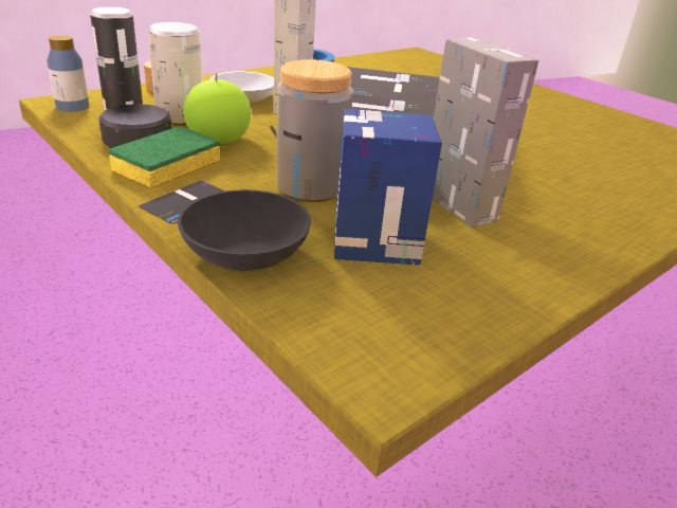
Report the point-to-point distance between the point at (422,110) and the bottle at (67,75). A rough figure will do. Tell me briefly.
19 inches or so.
whether the box at (385,186) is farther from the viewer than the bottle at (67,75)
Answer yes or no.
no
depth from camera for the point at (547,197)
A rough figure will do. Tell me briefly.
It's 27 inches away.
Estimate the depth separation of the point at (568,472) relative to the bowl at (244,229). A rough figure will do. Tell me briefly.
Close to 36 inches.
From the camera's point of view, is the point at (451,62) or the can at (132,123) farther away? Tell me briefly.
The can at (132,123) is deeper.
From where this photo was taken, how far away is the point at (422,110)? A rough figure will do. Tell me briefly.
Its depth is about 29 inches.
